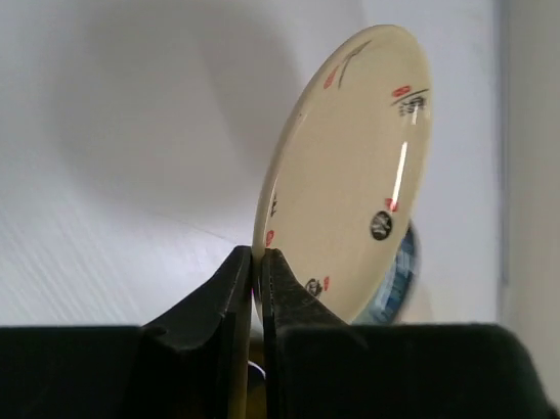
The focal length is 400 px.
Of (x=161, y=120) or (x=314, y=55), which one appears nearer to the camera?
(x=161, y=120)

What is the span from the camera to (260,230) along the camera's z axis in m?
0.137

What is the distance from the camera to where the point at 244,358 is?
4.26 inches

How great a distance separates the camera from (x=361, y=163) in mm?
198

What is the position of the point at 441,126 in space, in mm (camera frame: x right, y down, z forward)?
(165, -85, 410)

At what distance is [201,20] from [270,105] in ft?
0.237

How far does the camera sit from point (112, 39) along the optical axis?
0.709ft

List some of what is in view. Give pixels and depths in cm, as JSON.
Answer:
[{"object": "cream plate", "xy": [352, 166], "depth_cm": 19.3}]

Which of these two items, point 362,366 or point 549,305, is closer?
point 362,366

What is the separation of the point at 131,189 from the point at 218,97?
8.1cm

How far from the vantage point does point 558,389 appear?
58.5 cm

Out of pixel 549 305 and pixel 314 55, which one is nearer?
pixel 314 55

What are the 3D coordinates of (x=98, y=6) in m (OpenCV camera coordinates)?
(-0.096, -0.108, 0.209)

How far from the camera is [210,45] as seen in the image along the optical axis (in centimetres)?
24.9

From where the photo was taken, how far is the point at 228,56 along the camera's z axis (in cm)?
25.8

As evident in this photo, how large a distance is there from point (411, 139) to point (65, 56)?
18.8 centimetres

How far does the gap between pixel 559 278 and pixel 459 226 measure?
0.499 ft

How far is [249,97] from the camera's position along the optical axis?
273 mm
